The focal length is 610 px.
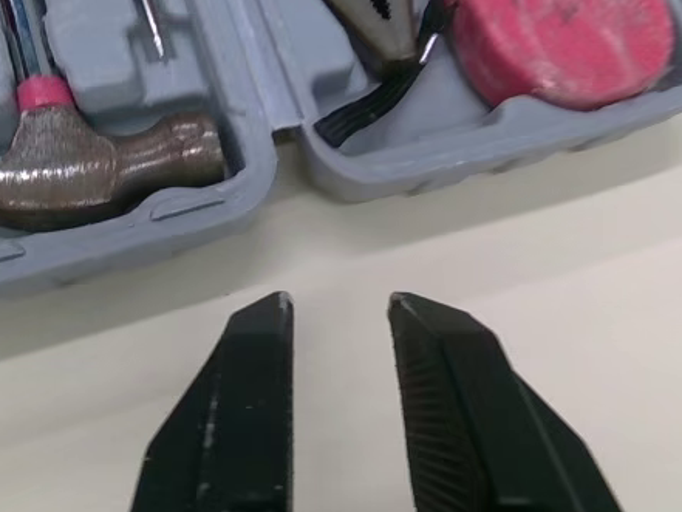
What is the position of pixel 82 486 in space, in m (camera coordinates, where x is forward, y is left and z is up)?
(0.122, 0.054, -0.048)

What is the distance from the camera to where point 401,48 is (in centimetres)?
14.9

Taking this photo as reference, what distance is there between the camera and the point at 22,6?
5.29 inches

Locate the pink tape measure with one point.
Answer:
(557, 6)

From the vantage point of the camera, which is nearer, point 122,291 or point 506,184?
point 122,291

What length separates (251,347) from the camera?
0.075 meters

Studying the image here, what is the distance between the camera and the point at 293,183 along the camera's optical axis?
0.151 metres

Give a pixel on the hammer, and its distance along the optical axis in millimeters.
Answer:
(48, 167), 120 millimeters

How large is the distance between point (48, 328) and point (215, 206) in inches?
1.87

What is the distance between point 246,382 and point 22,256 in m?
0.068

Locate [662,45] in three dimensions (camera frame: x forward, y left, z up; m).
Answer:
(0.159, -0.081, 0.053)

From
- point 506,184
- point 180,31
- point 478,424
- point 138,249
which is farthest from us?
point 506,184

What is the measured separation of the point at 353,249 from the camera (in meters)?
0.149

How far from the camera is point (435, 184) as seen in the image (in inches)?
5.85

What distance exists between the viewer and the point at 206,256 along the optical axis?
142mm

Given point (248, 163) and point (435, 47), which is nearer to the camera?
point (248, 163)

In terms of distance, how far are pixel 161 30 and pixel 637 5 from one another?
0.396ft

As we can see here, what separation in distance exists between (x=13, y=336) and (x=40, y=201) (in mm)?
32

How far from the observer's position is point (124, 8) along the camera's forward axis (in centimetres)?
13.7
